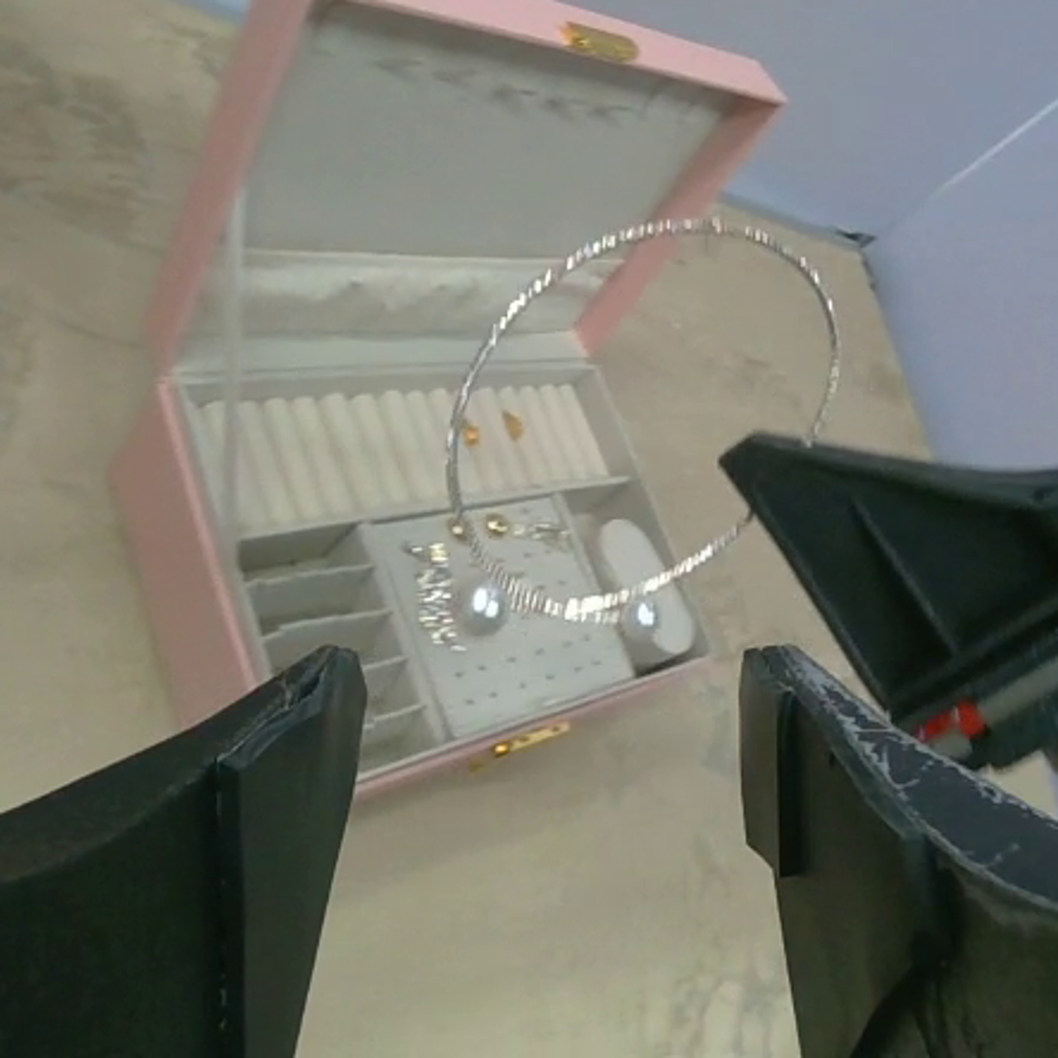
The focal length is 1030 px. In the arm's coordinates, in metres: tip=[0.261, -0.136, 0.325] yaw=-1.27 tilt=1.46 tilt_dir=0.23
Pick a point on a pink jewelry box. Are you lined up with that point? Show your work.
Pink jewelry box: at (458, 127)
Going straight down, the gripper lands at: (59, 977)
Gap right in the image ≈ 0.017 m
Gap up in the image ≈ 0.267 m
Image right, in the arm's axes = (cos(yaw), sin(yaw)) = (cos(-1.27), sin(-1.27)) = (0.296, -0.955)
Image up, in the arm's axes = (-sin(yaw), cos(yaw)) = (0.955, 0.296)
Move = gap right · image right + gap up · image up = 0.017 · (0.296, -0.955) + 0.267 · (0.955, 0.296) = (0.260, 0.063) m
New position = tip + move = (0.261, -0.136) + (0.260, 0.063) = (0.521, -0.073) m
Distance to move = √(0.260² + 0.063²) = 0.268 m
Lined up (within 0.02 m)? 0.268 ≥ 0.02, so no
